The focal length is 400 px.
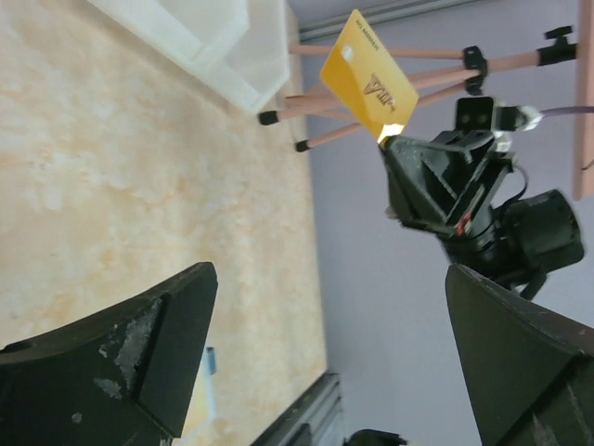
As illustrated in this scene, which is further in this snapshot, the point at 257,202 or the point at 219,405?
the point at 257,202

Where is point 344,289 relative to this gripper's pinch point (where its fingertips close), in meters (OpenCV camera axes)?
(0.087, 0.116, 0.664)

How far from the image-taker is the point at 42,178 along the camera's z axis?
25.2 cm

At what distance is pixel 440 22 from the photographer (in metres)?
0.795

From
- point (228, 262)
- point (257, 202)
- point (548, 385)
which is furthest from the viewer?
point (257, 202)

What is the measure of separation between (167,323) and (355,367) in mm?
755

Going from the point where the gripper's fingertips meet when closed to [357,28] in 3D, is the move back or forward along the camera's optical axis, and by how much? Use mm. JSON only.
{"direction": "forward", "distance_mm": 98}

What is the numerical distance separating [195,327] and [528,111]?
36.7 centimetres

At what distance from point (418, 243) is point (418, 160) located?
0.504 m

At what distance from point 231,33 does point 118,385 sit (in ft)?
1.134

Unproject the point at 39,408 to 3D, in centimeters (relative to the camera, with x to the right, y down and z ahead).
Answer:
(-3.9, 2.8, 6.4)

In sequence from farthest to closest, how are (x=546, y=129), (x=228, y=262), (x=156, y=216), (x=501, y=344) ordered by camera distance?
(x=546, y=129)
(x=228, y=262)
(x=156, y=216)
(x=501, y=344)

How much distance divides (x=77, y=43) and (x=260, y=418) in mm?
422

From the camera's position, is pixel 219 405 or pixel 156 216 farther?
pixel 219 405

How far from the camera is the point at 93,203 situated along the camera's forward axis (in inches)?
11.27

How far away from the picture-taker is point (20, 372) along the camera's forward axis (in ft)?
0.197

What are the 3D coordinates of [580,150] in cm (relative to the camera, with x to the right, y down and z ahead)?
(39.6, -10.2, 52.7)

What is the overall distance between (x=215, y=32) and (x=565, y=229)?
1.178 ft

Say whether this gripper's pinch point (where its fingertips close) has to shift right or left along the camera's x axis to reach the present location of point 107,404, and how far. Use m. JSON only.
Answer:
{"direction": "left", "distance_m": 0.049}

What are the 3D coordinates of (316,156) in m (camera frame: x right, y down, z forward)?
(0.042, -0.139, 0.842)

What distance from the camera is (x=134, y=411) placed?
0.093m

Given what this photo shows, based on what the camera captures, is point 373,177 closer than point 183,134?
No

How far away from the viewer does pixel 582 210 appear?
68.1 cm

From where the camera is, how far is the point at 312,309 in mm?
713

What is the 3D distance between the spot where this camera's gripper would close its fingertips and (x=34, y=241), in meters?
0.189

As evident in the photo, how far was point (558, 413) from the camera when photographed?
7.2 cm

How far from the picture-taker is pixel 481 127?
1.211ft
